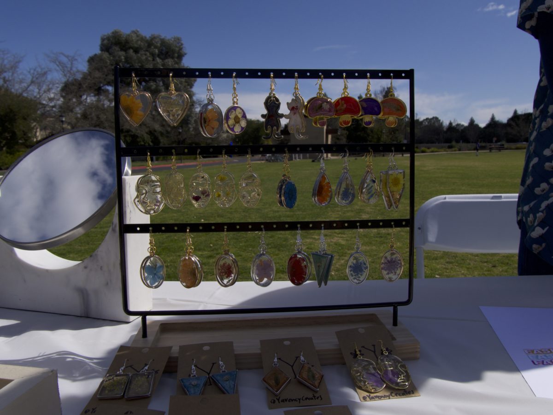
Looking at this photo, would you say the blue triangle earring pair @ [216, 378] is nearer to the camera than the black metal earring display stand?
Yes
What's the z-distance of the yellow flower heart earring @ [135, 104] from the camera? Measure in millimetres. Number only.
438
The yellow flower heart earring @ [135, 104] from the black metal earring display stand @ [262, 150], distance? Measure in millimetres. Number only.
123
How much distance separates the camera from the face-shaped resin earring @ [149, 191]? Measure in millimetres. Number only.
441
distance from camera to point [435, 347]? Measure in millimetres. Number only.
449
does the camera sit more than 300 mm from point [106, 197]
Yes
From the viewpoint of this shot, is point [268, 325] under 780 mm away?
Yes
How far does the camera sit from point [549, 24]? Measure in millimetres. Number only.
486
